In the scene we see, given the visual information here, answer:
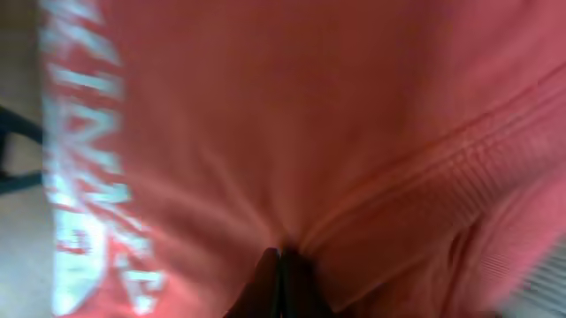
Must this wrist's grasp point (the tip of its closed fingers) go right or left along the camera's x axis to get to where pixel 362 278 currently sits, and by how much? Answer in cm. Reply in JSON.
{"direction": "right", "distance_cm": 3.1}

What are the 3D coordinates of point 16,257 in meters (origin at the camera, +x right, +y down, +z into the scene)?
(-0.250, 0.094, 0.270)

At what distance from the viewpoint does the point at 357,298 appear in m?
0.107

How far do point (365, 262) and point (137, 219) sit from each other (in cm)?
13.9

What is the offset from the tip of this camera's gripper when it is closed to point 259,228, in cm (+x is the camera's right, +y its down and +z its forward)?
(-0.9, -0.3, 3.5)

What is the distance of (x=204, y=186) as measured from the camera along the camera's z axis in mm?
148

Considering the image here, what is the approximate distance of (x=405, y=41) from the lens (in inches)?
4.05

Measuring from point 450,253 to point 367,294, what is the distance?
0.033 m

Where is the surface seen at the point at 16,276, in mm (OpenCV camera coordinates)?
(-249, 111, 269)

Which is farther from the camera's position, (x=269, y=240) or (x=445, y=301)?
(x=269, y=240)

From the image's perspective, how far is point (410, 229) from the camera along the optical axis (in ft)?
0.335

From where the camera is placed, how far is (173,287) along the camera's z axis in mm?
162

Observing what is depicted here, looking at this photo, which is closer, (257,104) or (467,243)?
(467,243)

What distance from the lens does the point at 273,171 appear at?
129 millimetres

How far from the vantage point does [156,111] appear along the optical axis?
0.555ft

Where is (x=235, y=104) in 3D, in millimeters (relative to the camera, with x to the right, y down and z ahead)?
(-22, -26, 140)

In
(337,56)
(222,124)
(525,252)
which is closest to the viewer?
(525,252)

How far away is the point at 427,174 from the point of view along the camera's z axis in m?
0.099

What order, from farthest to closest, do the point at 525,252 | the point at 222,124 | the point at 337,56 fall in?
the point at 222,124 → the point at 337,56 → the point at 525,252

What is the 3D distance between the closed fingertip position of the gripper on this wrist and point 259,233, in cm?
3.6

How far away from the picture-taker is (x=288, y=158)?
12.6cm

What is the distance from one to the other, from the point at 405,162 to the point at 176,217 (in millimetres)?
120

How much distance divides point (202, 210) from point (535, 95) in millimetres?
141

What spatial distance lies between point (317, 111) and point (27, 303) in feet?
1.026

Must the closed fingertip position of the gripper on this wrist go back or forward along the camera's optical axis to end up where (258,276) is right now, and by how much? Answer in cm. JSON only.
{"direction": "back", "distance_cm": 2.3}

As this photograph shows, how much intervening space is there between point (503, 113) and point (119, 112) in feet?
0.660

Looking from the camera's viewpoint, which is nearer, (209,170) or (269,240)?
(269,240)
